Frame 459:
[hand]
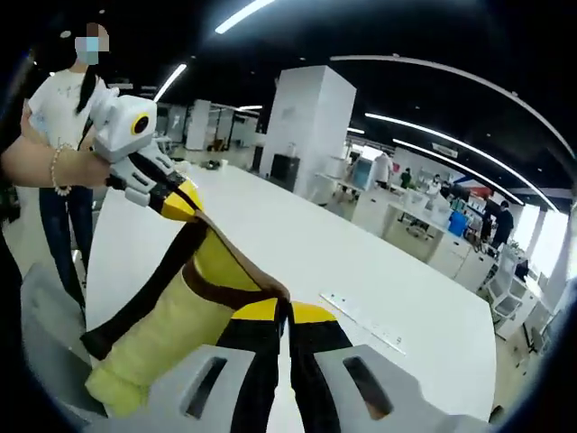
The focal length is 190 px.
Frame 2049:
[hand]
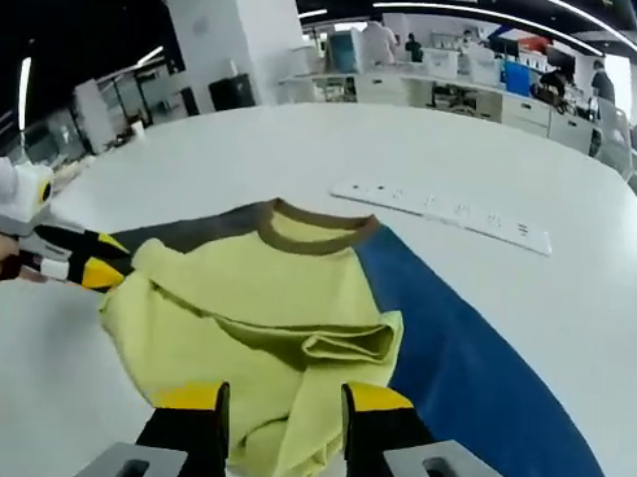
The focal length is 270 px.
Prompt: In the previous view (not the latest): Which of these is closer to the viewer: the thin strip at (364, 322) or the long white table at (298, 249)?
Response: thin strip

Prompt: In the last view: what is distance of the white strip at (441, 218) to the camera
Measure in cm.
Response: 30

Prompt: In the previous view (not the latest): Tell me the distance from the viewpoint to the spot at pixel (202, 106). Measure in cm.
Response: 535

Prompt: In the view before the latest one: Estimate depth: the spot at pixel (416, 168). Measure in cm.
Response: 474

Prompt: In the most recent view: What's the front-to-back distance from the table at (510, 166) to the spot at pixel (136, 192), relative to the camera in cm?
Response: 10

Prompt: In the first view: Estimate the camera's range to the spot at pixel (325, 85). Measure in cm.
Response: 241

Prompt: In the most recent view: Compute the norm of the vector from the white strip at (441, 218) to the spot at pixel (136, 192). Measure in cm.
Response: 58

